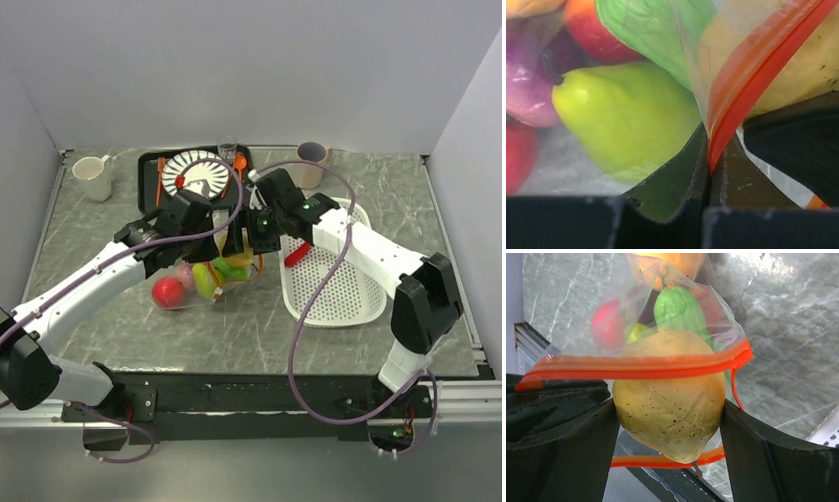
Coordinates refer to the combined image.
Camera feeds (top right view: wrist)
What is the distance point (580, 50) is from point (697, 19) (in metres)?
0.075

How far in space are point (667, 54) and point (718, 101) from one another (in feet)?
0.314

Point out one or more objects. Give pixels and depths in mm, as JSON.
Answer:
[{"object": "green pear", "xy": [623, 121], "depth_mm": 216}, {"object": "orange-red zipper", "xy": [788, 28], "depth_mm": 117}]

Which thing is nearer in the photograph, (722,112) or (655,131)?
(722,112)

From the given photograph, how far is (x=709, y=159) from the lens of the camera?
0.106 meters

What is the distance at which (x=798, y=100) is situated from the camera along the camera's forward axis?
5.35 inches

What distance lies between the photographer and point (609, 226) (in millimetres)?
37

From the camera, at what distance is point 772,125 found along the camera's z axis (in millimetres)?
134

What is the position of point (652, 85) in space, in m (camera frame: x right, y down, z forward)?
(-0.010, -0.021, 0.221)

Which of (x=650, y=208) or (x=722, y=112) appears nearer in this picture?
(x=650, y=208)

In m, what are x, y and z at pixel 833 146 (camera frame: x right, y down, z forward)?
(0.048, 0.007, 0.118)

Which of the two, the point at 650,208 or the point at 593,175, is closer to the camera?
the point at 650,208

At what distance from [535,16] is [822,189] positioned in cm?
18.8

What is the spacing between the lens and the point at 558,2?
9.46 inches

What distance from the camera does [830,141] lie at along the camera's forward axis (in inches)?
4.63

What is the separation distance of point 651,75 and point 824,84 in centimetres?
11.2

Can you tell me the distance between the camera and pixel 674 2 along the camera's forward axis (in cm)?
20.9

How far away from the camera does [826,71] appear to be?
0.429 feet
